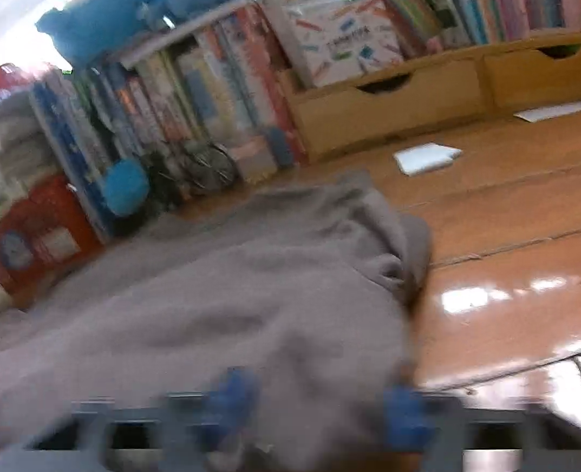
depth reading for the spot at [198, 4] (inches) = 19
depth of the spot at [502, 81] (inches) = 17
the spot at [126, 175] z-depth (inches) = 22
